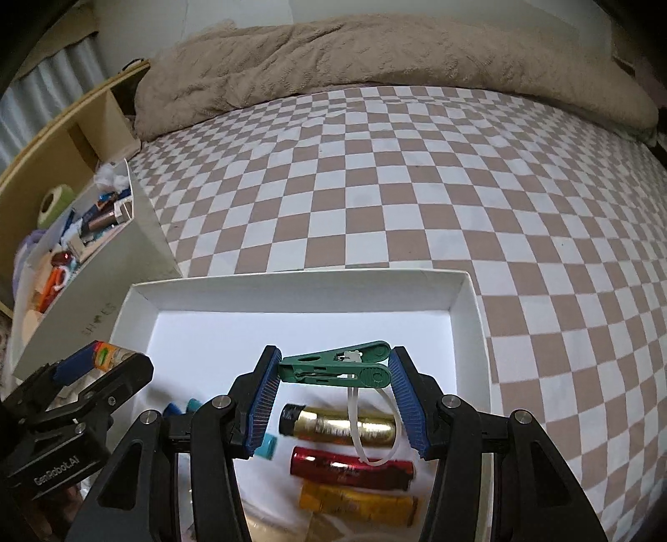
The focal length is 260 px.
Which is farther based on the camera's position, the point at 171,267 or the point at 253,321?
the point at 171,267

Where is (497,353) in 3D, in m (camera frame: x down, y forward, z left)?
(0.052, 0.167, -0.126)

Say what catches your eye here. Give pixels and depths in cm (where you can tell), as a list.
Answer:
- gold tube (345,425)
- tray (299,292): 19.3 cm
- green clothes peg (336,368): 10.8 cm
- red tube (353,462): 13.5 cm

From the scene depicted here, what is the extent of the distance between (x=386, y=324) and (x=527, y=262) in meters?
0.158

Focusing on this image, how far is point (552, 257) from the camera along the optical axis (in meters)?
0.198

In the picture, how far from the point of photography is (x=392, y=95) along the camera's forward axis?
0.449 m

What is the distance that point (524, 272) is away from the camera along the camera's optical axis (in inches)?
7.77

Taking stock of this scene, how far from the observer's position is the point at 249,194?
322 mm

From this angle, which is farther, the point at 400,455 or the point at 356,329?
the point at 356,329

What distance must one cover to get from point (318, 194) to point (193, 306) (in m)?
0.189

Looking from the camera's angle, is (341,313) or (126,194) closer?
(341,313)

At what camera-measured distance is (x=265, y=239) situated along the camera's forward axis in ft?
0.891

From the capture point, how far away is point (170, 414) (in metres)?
0.168

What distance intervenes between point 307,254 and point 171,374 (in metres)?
0.182

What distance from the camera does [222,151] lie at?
420 mm

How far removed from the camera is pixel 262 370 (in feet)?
0.313

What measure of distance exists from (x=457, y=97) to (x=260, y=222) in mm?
530

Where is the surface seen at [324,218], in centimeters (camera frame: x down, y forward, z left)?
(-7.3, 27.0, 1.3)
